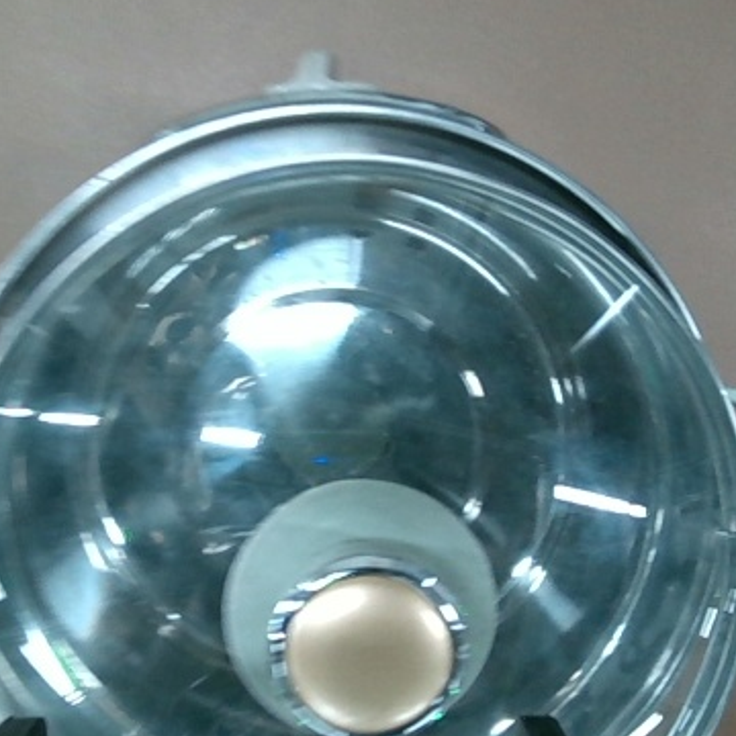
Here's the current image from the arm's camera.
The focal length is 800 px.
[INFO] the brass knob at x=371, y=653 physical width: 3.7 centimeters
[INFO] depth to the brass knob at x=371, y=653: 17.6 centimeters
